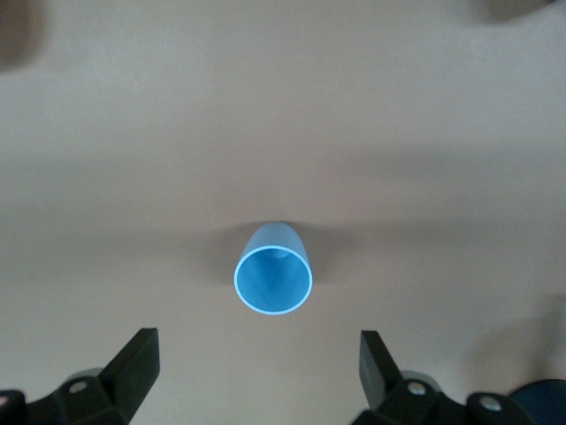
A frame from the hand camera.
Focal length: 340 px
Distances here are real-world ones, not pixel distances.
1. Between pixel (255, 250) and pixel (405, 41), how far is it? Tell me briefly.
~27.5 centimetres
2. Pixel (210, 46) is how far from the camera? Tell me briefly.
Approximately 36.8 centimetres.
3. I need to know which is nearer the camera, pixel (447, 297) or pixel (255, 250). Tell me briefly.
The nearer one is pixel (255, 250).
